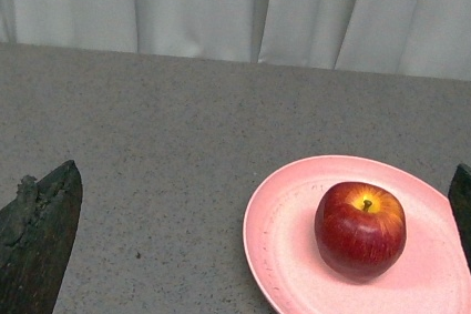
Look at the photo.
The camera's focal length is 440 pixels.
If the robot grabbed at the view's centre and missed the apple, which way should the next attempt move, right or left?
right
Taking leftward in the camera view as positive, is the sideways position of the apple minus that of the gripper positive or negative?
negative
